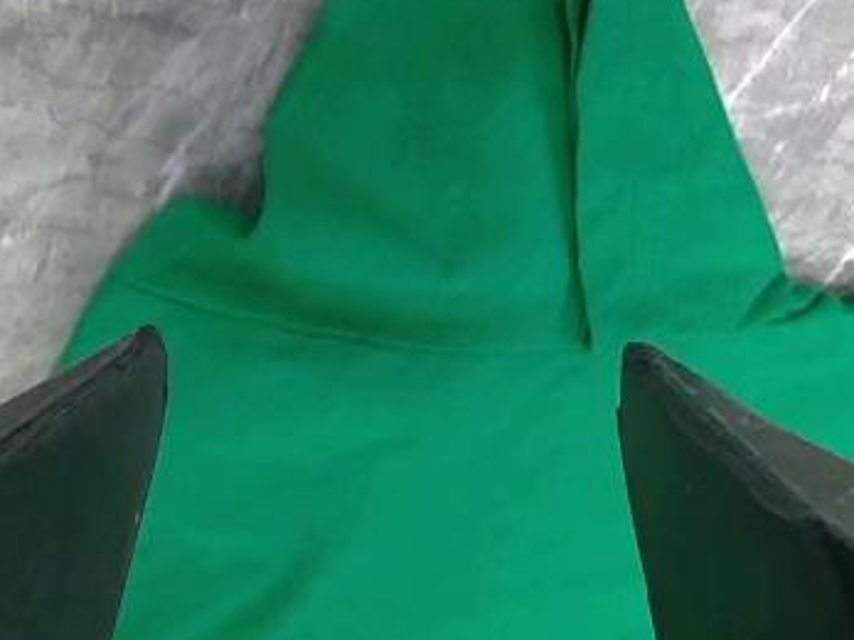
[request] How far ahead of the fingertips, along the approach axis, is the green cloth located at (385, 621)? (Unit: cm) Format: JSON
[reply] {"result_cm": 1.4}
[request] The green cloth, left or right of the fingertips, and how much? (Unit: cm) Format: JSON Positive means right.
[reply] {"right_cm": -0.7}
